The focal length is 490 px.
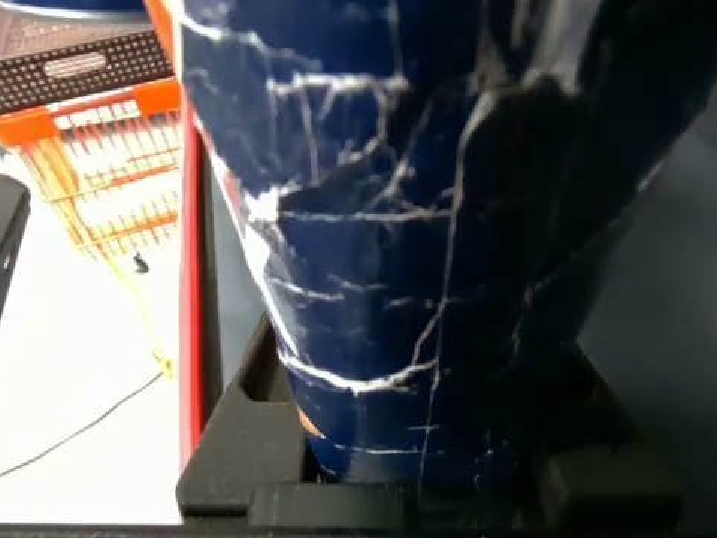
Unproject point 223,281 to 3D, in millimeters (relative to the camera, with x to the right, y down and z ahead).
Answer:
(-68, 7, 249)

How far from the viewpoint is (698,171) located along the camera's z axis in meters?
0.285

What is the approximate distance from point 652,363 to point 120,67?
719mm

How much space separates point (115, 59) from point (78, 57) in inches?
1.74

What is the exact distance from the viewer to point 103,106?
0.695 meters

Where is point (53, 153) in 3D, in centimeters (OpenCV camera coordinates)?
(-45.3, -17.2, 73.3)

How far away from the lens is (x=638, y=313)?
0.756 feet

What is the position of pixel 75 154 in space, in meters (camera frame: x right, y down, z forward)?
(-0.423, -0.171, 0.739)

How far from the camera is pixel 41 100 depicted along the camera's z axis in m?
0.667

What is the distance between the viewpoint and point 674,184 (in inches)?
11.15

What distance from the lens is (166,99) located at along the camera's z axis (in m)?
0.717

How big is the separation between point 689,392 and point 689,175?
0.148 metres

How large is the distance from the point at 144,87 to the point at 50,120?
0.133 metres

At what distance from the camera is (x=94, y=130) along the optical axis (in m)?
0.741

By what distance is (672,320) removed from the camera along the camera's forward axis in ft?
0.740

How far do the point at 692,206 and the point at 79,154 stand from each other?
0.778 metres

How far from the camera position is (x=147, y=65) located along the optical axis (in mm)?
680
